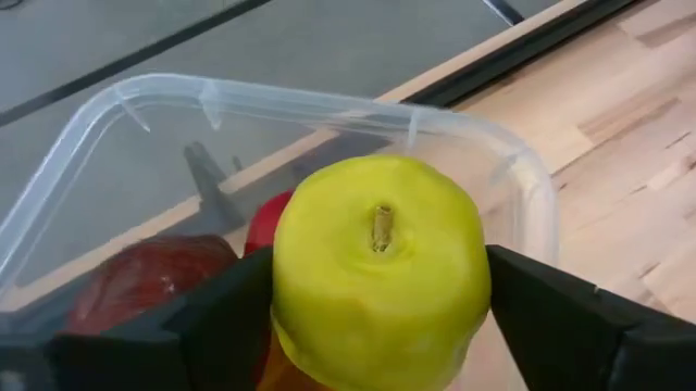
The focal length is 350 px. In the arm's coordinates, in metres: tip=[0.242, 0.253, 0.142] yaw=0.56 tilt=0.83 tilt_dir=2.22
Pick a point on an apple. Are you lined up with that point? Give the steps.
Apple: pixel (378, 266)
Where the gripper would land if lowered vertically: (382, 260)
Gap right in the picture: about -0.001 m
Gap up in the picture: about -0.008 m
Picture right, in the arm's axes = (cos(yaw), sin(yaw)) = (cos(0.56), sin(0.56)) = (0.847, 0.531)
Picture up, in the arm's axes = (-sin(yaw), cos(yaw)) = (-0.531, 0.847)
Move = gap right * picture right + gap up * picture up = -0.001 * (0.847, 0.531) + (-0.008) * (-0.531, 0.847) = (0.003, -0.007) m
Goal = tip + move = (0.242, 0.253) + (0.003, -0.007) = (0.245, 0.246) m
Distance to move = sqrt(0.003^2 + (-0.007)^2) = 0.008 m
Lined up (within 0.02 m)? 0.008 < 0.02, so yes
